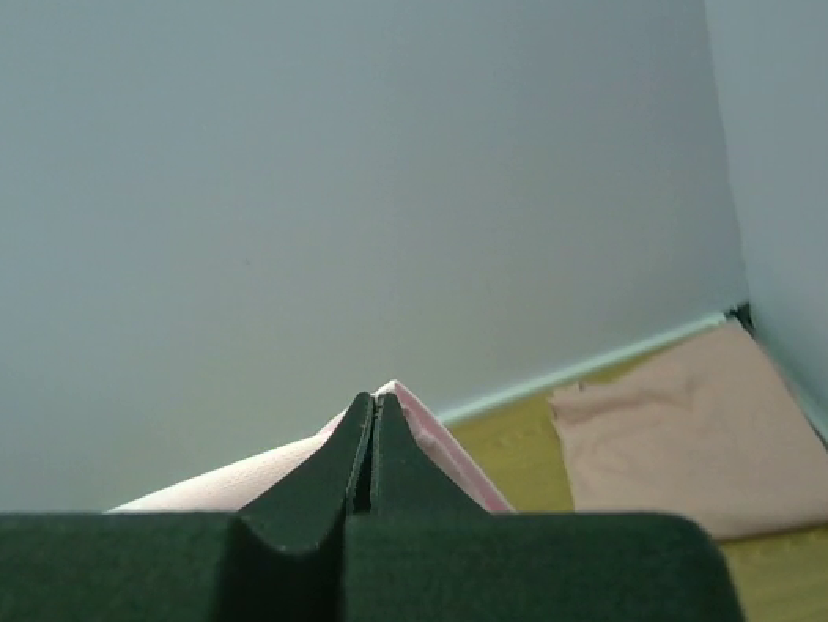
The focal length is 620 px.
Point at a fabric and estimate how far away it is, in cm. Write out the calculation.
Location: (702, 438)
Endpoints: (574, 506), (803, 417)
Apparent size = sqrt((803 - 574)**2 + (506 - 417)**2) = 246 px
True size ~ 24.0 cm
Distance from the camera = focal length * true size / apparent size = 620 * 24.0 / 246 = 60.5 cm
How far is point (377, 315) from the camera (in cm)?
76.8
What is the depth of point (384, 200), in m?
0.679
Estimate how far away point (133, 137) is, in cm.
62.2
